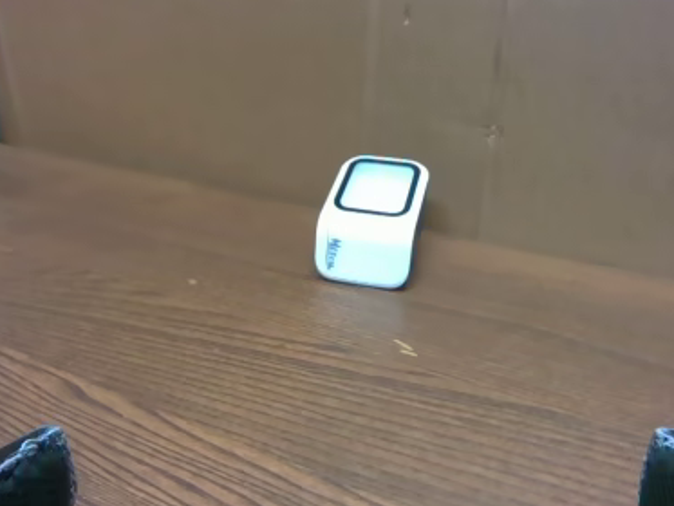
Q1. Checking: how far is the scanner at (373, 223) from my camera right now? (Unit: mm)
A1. about 527 millimeters

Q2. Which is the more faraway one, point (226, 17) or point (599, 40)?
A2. point (226, 17)

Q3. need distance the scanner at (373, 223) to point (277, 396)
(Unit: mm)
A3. about 191 millimeters

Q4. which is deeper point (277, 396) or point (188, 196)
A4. point (188, 196)

